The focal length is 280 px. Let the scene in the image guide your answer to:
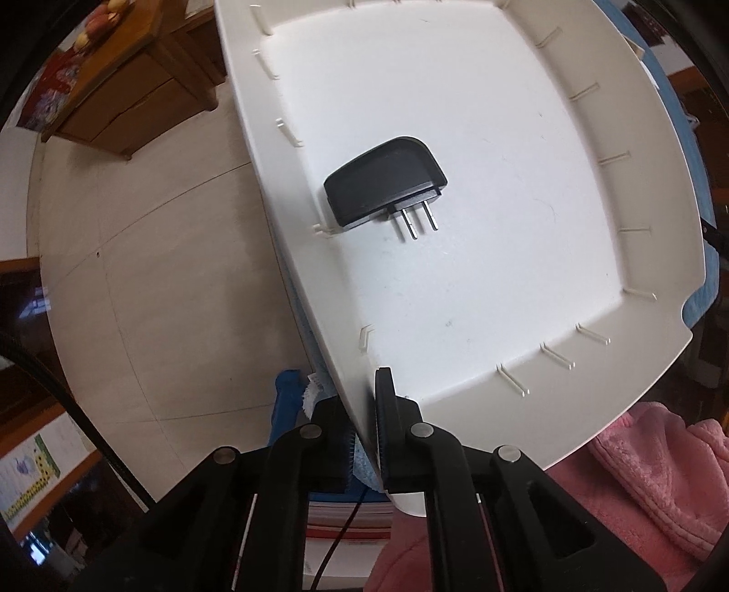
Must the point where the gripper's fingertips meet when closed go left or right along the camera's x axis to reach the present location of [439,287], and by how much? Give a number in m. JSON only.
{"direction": "right", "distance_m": 0.051}

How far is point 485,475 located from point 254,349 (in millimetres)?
925

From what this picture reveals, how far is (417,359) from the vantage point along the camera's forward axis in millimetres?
202

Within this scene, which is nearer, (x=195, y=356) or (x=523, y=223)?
(x=523, y=223)

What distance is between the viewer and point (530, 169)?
0.173m

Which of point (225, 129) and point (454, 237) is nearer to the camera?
point (454, 237)

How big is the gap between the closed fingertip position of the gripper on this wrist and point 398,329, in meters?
0.072

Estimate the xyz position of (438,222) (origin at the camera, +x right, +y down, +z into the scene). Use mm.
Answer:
(48, -56, 182)

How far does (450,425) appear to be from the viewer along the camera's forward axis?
175 mm

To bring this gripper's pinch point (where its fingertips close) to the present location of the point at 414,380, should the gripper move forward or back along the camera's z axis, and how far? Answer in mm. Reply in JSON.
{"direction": "forward", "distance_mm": 75}

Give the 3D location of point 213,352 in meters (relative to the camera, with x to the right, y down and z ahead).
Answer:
(-0.543, 0.170, 0.872)

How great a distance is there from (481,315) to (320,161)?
6.19 inches

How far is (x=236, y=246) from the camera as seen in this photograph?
0.828 metres

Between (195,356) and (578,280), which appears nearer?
(578,280)

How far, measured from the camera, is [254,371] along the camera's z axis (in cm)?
89.5

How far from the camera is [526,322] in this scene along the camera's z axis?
200mm

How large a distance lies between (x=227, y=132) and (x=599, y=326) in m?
1.112

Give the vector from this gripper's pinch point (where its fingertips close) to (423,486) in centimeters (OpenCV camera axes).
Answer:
(1.6, 1.7, -6.4)

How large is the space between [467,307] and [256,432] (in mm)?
1011

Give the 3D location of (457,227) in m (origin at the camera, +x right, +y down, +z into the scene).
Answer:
(0.062, -0.053, 0.183)

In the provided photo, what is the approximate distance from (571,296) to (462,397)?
5.17 inches

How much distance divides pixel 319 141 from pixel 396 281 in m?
0.110

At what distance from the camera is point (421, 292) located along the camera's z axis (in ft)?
0.630

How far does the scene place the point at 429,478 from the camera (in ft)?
0.209

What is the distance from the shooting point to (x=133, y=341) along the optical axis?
84.2 cm
